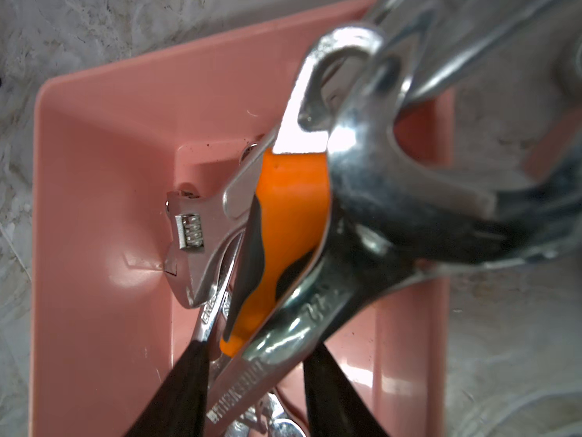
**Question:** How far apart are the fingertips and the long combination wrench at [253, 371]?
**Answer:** 0.008 m

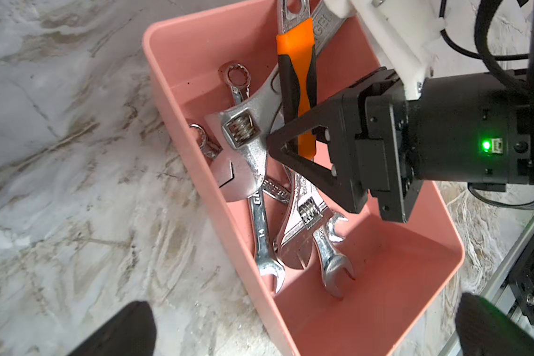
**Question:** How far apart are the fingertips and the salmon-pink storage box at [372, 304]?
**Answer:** 0.179 m

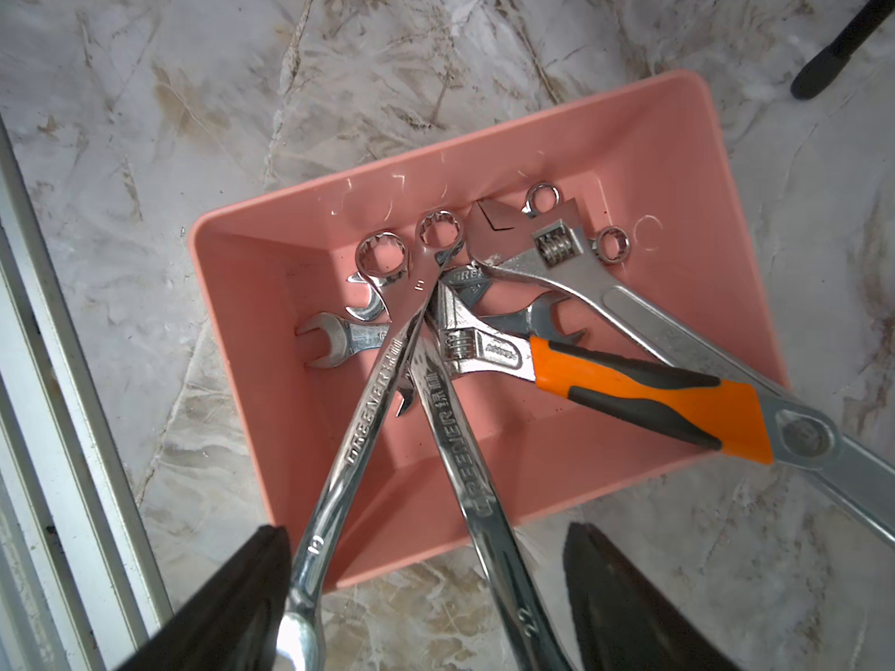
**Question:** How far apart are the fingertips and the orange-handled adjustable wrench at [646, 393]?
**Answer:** 0.127 m

